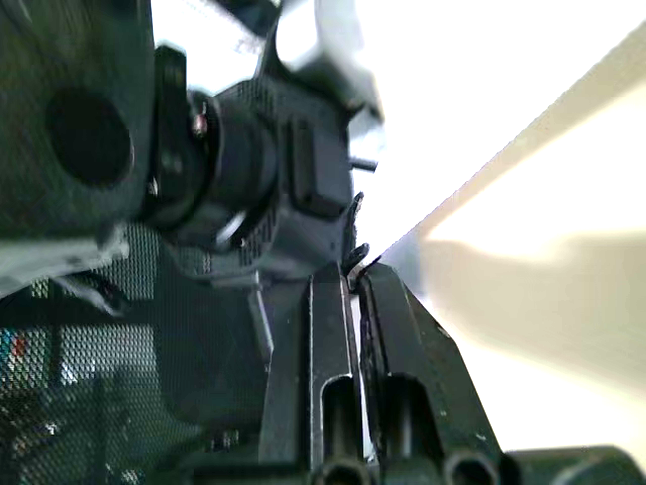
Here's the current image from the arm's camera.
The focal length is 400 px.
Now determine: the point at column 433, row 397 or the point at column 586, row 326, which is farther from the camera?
the point at column 586, row 326
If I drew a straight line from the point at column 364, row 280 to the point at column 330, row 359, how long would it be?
approximately 2.5 cm
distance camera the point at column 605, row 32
approximately 8.2 cm
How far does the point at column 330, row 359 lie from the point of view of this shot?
approximately 6.5 cm
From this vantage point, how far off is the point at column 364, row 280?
approximately 8.7 cm
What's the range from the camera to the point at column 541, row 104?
approximately 8.2 cm
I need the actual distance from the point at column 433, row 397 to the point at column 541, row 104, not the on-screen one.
approximately 6.4 cm
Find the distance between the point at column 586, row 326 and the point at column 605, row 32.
approximately 6.2 cm
